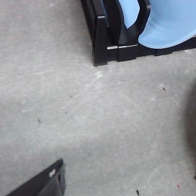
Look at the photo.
Query: What depth does the camera see the spot at x=168, y=116 at?
A. 295 millimetres B. 568 millimetres
Result: A.
Query: What depth does the camera see the spot at x=151, y=29 at?
A. 203 millimetres B. 307 millimetres
Result: B.
Query: What depth does the camera see the spot at x=31, y=98 at?
A. 161 millimetres B. 544 millimetres C. 296 millimetres
Result: C.
Query: What depth does the camera see the spot at x=54, y=13 at?
A. 350 millimetres B. 651 millimetres
Result: A.
Query: What depth does the camera see the spot at x=31, y=53 at?
A. 65 millimetres B. 111 millimetres C. 321 millimetres D. 188 millimetres
Result: C.
